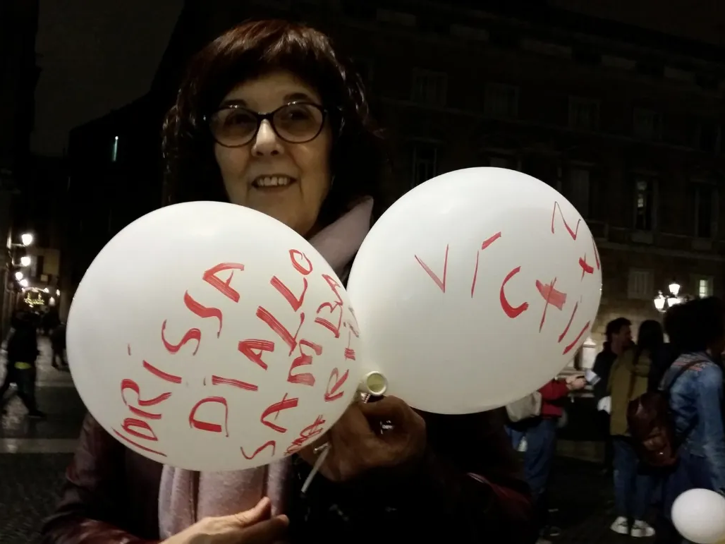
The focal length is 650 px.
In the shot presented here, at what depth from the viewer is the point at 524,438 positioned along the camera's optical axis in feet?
17.4

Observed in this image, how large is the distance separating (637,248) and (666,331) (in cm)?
2206

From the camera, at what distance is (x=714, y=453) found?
10.5 feet

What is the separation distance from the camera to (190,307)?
0.83 meters

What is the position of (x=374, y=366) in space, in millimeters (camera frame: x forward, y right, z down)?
(1035, 20, 151)

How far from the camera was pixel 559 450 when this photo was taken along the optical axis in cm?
789

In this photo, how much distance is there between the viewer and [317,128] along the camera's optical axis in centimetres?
117

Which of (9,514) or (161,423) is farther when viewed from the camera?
(9,514)

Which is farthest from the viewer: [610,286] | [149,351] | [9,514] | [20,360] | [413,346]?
[610,286]

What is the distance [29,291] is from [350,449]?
115 feet

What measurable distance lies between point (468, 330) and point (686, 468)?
9.66 ft

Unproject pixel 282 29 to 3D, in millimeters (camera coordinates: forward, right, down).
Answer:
(1200, -149, -450)

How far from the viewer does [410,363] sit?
3.31ft

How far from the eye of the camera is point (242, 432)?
34.9 inches

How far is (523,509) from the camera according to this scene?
43.4 inches

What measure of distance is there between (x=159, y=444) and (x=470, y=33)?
2358 cm

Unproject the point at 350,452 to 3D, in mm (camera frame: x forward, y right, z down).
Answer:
(942, -17, 263)

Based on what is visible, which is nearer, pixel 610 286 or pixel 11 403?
pixel 11 403

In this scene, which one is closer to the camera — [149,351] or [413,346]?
[149,351]

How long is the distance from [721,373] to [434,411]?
2852 millimetres

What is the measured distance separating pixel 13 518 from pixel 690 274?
2536 centimetres

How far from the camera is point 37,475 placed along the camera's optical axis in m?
5.76

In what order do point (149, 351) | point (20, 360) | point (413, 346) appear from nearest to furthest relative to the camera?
point (149, 351) < point (413, 346) < point (20, 360)
